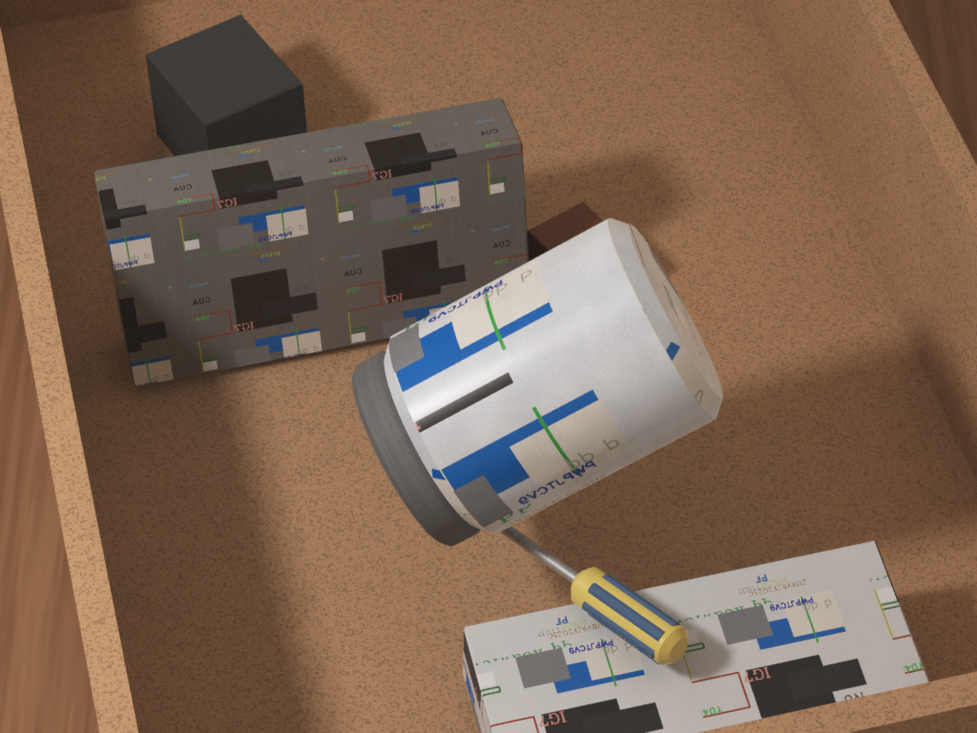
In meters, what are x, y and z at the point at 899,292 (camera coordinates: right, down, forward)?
(0.187, -0.034, 1.229)

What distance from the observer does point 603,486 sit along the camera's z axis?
1173 mm

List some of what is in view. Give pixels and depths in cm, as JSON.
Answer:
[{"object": "jar", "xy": [536, 385], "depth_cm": 101.9}, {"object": "screwdriver", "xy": [615, 606], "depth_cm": 104.7}]

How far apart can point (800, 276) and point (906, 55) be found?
12.5cm

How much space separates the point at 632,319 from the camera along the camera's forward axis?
101.1 cm

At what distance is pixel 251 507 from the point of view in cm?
116.8

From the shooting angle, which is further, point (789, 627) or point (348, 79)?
point (348, 79)

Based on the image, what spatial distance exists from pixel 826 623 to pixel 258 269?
0.980ft

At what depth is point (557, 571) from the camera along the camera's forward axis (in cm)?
107.3

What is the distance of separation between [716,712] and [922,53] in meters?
0.449

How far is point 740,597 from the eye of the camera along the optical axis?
107.3 centimetres

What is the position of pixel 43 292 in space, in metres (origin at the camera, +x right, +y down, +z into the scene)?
(-0.180, -0.030, 1.093)

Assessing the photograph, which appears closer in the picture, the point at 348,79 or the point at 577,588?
the point at 577,588

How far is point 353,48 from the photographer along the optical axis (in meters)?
1.365

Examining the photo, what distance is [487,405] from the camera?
1.022m

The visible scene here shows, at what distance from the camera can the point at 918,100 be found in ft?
3.813
